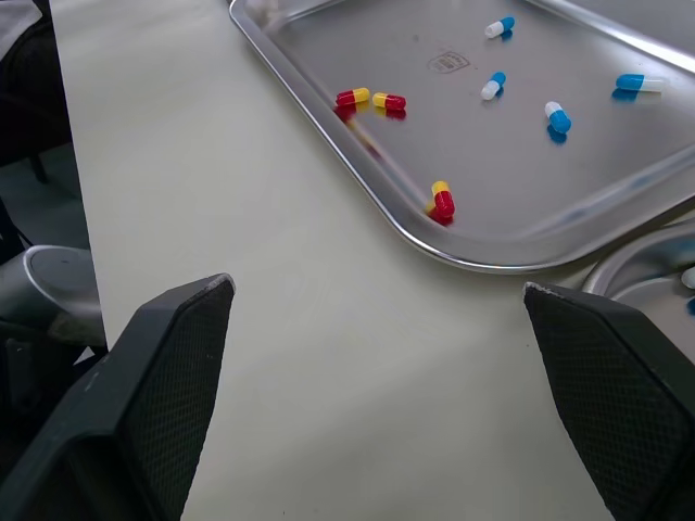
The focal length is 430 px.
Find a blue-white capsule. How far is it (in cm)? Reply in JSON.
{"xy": [560, 124], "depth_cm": 19.7}
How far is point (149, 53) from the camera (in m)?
0.323
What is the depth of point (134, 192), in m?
0.227
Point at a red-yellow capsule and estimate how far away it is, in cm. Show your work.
Location: (353, 97)
Edges: (335, 101), (369, 92)
Apparent size = sqrt((369 - 335)**2 + (101 - 92)**2) = 35 px
Actual size ~ 2.0 cm
Depth = focal length * actual size / apparent size = 430 * 2.0 / 35 = 24.6 cm
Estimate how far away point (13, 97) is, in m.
0.913
